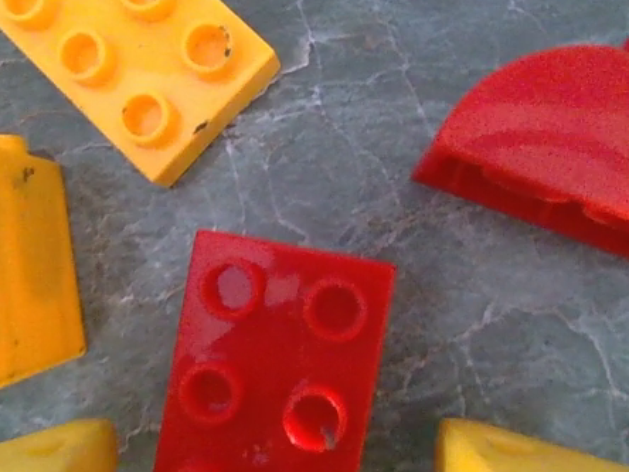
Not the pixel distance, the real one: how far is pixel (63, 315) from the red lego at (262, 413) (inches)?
approx. 1.7 inches
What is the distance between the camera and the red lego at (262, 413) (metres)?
approx. 0.083 metres
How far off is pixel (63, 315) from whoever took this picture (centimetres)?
approx. 9.9 centimetres
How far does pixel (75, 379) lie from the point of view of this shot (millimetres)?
approx. 106 millimetres
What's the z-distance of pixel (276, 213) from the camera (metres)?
approx. 0.104 metres
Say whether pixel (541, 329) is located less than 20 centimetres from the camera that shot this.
yes
